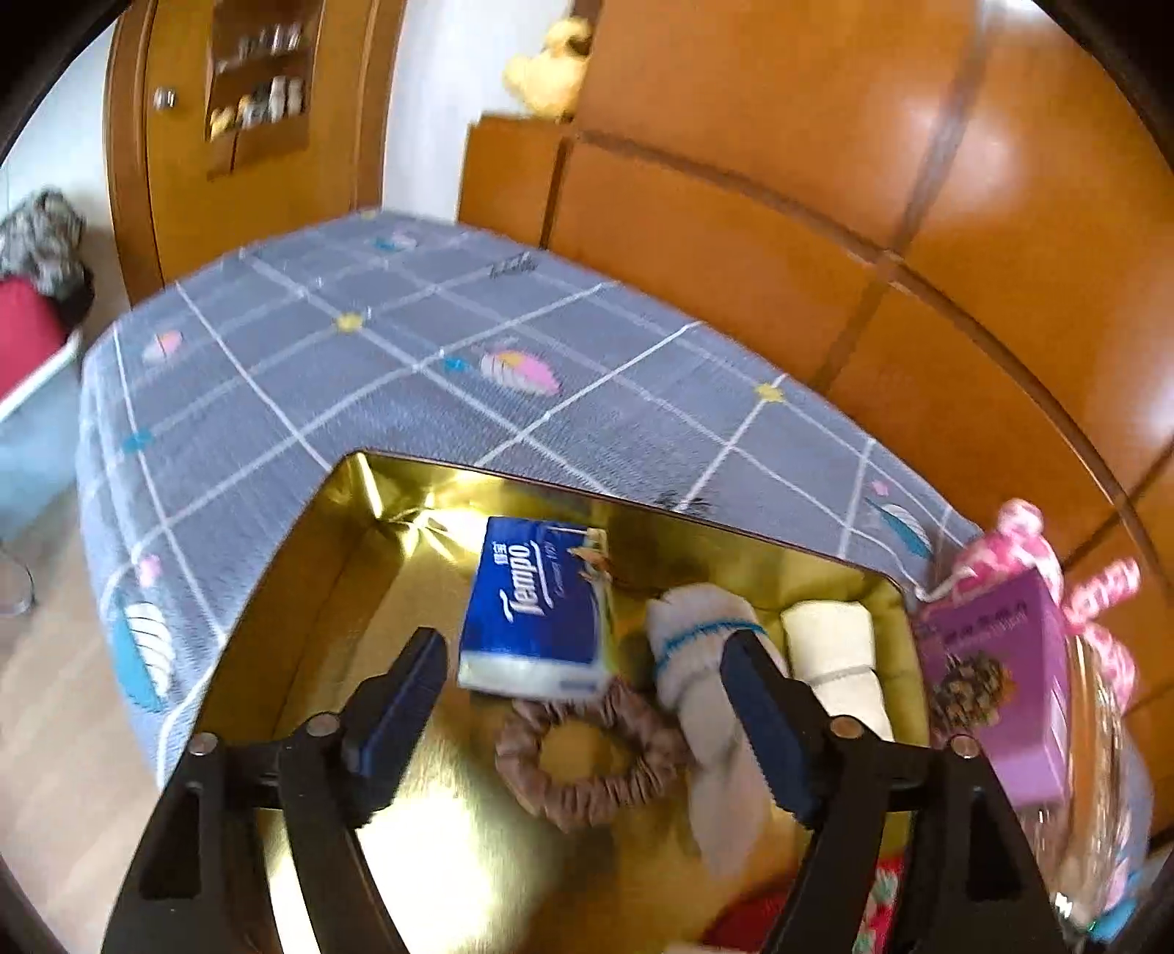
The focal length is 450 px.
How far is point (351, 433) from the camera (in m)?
0.253
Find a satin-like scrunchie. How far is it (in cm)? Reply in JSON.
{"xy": [587, 764], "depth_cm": 16.5}
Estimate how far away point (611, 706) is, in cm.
16.3
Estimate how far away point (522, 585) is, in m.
0.163
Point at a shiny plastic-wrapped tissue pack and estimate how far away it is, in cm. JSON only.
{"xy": [534, 610], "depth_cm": 15.6}
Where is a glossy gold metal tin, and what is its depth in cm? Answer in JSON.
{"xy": [410, 505], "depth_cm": 20.9}
